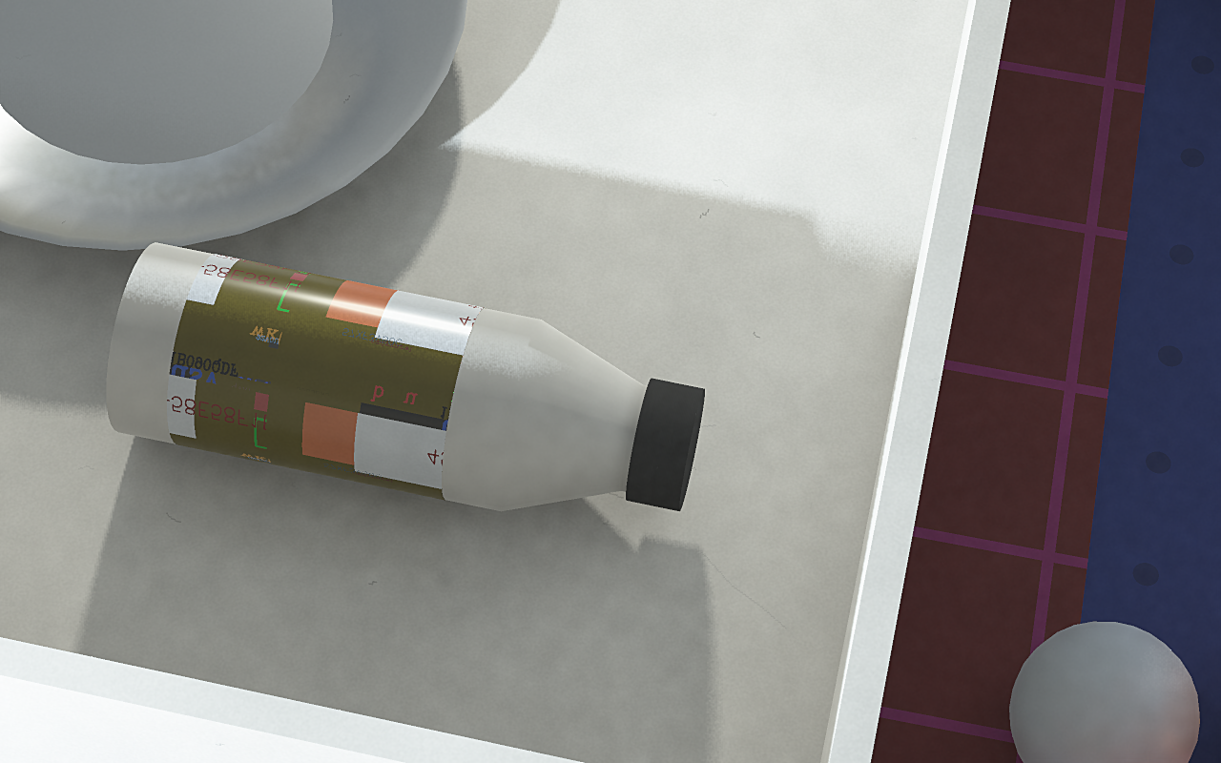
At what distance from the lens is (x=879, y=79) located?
737 mm

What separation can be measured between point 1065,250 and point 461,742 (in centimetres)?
27.3

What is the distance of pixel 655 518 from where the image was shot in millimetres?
665

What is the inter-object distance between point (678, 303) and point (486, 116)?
7.8 centimetres

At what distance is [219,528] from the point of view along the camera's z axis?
0.660 metres

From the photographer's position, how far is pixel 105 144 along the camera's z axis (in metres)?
0.714

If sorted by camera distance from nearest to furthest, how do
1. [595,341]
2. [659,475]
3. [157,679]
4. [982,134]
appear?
[157,679]
[982,134]
[659,475]
[595,341]

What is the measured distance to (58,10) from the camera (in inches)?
29.02

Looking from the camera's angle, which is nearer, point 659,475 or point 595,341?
point 659,475

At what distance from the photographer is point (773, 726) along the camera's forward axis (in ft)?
2.088

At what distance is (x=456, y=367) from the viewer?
24.83 inches

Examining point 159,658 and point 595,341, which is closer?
point 159,658

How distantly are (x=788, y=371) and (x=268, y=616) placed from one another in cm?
14.5

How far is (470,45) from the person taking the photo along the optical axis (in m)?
0.740

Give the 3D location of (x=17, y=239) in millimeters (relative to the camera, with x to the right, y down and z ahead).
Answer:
(-154, -37, 703)

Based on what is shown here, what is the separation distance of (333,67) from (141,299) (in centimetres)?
11.6

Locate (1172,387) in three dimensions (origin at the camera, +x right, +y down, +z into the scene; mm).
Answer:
(144, 2, 692)
